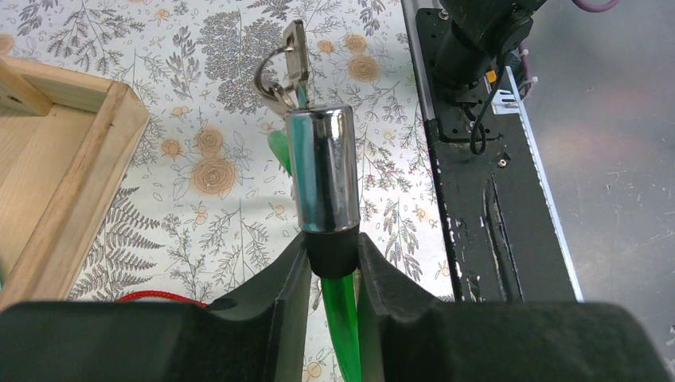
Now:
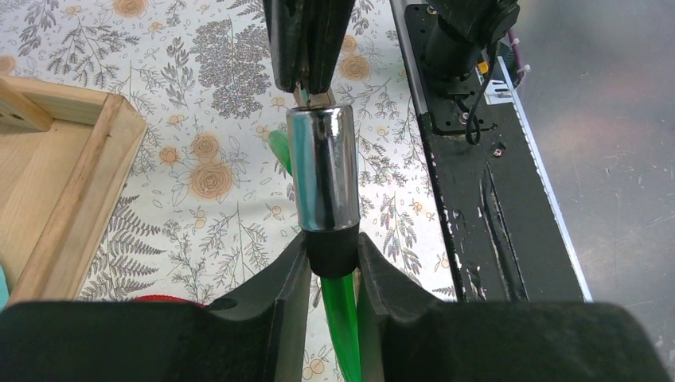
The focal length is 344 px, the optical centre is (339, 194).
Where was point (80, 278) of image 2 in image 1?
[76, 269]
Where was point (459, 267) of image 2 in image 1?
[460, 275]
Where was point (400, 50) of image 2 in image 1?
[410, 54]
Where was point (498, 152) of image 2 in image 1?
[503, 162]
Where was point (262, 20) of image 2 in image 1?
[272, 14]
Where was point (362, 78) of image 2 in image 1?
[371, 80]
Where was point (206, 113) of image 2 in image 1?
[211, 106]
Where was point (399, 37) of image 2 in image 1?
[410, 41]
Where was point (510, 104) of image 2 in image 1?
[516, 115]
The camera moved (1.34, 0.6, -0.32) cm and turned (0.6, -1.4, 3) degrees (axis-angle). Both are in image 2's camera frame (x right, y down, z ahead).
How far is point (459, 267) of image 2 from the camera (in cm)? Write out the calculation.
In image 1: (460, 275)
Lens distortion: small
Corrected for the turn = (460, 275) rotated by (-0.6, 1.4, -3) degrees = (474, 273)
Parallax in x = 474 − 459 = 15 px
Pixels from centre = 474 − 339 = 135 px
Depth = (focal length × move right − pixels from centre × move ahead) ÷ parallax = (344 × 1.34 − 135 × (-0.32)) ÷ 15 = (460.96 − (-43.2)) ÷ 15 = 504.16 ÷ 15 = 33.6 cm
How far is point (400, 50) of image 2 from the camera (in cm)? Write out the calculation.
In image 1: (410, 54)
Lens distortion: small
Corrected for the turn = (410, 54) rotated by (-0.6, 1.4, -3) degrees = (411, 54)
Parallax in x = 411 − 400 = 11 px
Pixels from centre = 411 − 339 = 72 px
Depth = (focal length × move right − pixels from centre × move ahead) ÷ parallax = (344 × 1.34 − 72 × (-0.32)) ÷ 11 = (460.96 − (-23.04)) ÷ 11 = 484 ÷ 11 = 44.0 cm
